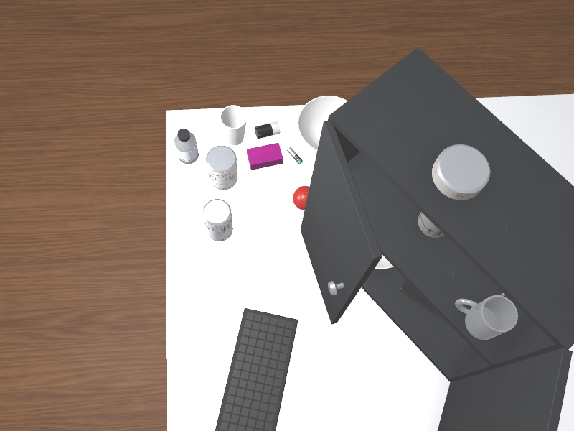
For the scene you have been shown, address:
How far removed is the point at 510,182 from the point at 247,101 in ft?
5.85

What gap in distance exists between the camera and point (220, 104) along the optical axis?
2.58m

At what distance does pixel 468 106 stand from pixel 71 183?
6.062 feet

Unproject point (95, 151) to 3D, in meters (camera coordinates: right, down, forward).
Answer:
(-0.804, -0.270, 2.462)

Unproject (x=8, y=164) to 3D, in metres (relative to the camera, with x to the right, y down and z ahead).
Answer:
(-1.152, -0.209, 2.420)

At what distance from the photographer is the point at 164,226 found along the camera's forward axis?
7.735ft

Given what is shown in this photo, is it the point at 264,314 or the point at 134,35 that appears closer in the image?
the point at 264,314

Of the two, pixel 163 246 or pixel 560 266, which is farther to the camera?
pixel 163 246

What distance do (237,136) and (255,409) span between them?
663 mm

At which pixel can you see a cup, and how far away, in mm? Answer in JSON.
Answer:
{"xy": [233, 120], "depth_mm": 1521}

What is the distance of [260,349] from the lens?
1.34 meters

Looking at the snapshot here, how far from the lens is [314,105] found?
156.8 centimetres

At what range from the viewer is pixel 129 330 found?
2.20 m

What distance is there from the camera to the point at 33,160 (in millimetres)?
2433

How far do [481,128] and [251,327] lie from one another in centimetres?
69.2

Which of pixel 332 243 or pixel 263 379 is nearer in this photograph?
pixel 332 243

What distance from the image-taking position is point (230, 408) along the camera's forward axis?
4.243 ft

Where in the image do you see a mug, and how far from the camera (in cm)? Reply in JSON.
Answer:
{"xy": [493, 314], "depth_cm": 113.1}

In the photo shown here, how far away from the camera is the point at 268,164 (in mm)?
1519
